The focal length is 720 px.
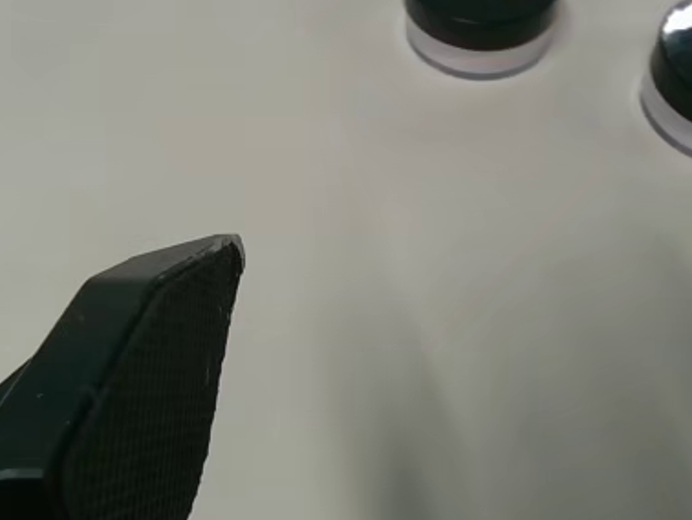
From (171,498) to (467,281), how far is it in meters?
0.130

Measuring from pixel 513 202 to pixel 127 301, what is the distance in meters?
0.153

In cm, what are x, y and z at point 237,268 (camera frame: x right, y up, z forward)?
(-1.5, -0.1, 10.4)

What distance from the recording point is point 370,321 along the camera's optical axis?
0.633 feet

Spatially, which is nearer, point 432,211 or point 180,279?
point 180,279

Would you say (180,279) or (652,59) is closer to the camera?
(180,279)

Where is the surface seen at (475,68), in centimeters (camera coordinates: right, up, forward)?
(4.2, 6.3, 23.0)

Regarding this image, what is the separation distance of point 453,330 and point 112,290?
4.95 inches

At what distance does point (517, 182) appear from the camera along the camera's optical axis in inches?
8.33

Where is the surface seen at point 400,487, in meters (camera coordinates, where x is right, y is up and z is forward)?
(0.013, -0.053, 0.171)

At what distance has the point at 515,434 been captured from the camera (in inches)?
6.85

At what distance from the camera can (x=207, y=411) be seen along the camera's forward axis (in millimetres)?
91

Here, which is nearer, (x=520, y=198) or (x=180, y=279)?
(x=180, y=279)

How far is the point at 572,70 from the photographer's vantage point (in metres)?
0.233

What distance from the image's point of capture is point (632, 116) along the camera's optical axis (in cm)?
22.1

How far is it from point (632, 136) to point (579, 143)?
0.057ft

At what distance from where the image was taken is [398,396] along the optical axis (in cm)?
18.2

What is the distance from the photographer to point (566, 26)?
244 mm

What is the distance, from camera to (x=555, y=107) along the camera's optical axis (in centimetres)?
22.6

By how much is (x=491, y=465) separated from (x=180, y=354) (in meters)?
0.112
